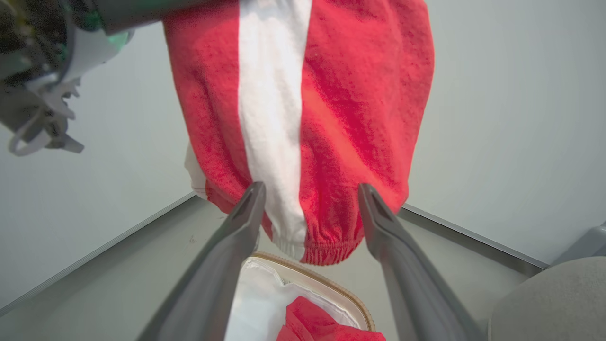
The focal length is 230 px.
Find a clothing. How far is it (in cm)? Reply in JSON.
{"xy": [304, 72], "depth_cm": 11.9}
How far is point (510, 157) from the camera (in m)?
0.51
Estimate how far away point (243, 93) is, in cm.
10.9
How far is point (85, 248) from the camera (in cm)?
49.6
